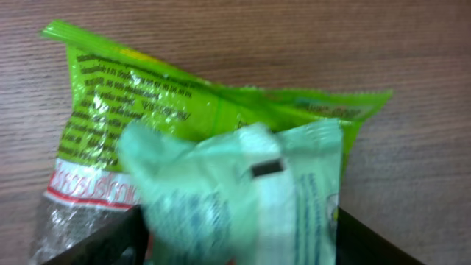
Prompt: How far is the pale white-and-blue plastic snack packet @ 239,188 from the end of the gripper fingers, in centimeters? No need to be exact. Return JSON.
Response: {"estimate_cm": 3}

